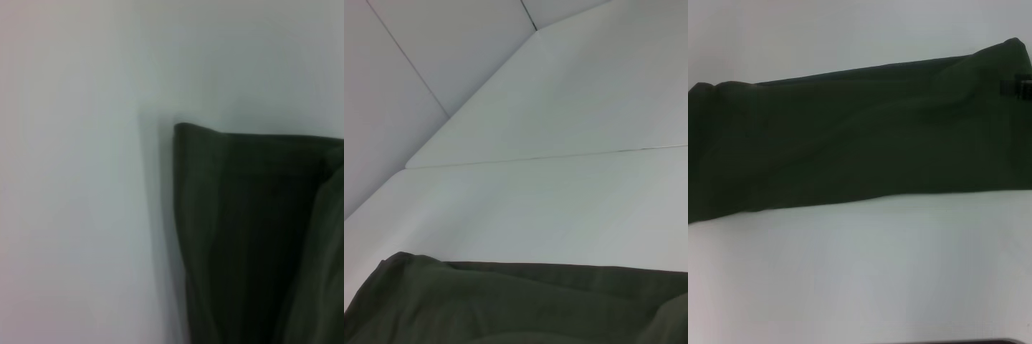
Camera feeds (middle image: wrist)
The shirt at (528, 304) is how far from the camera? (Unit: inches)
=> I'd estimate 15.8 in.
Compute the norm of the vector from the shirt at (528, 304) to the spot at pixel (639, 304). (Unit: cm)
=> It's about 10.5 cm.
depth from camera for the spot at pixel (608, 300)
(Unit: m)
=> I'd say 0.361 m.
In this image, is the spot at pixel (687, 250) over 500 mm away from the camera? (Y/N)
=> N.
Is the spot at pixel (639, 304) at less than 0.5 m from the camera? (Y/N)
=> Y.
